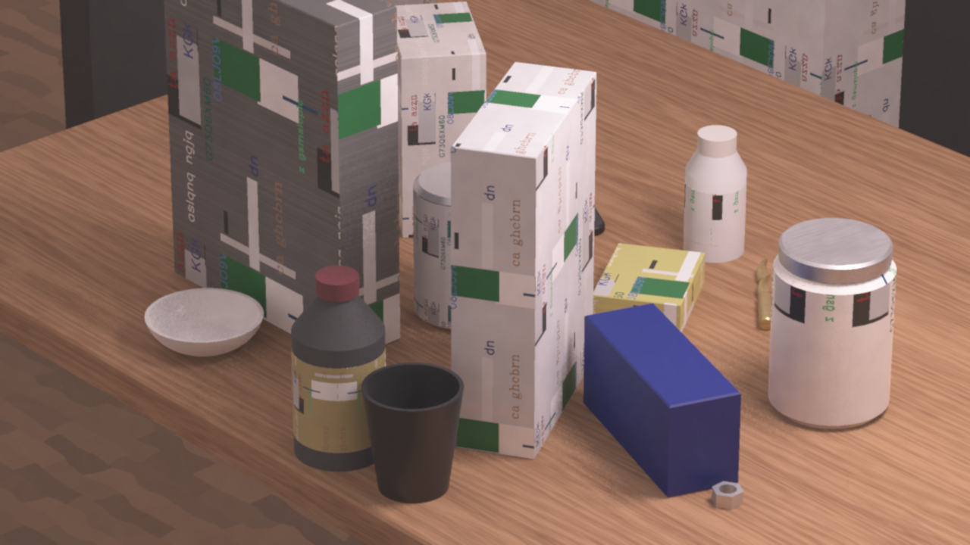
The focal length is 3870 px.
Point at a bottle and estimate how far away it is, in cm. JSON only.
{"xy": [715, 197], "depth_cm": 295.6}
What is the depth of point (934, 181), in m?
3.113
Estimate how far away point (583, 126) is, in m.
2.715
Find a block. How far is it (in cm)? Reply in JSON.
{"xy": [661, 400], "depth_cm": 263.6}
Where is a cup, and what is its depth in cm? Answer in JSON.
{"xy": [412, 428], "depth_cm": 261.5}
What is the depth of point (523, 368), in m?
2.676
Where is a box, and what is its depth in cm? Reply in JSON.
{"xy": [522, 256], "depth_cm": 263.7}
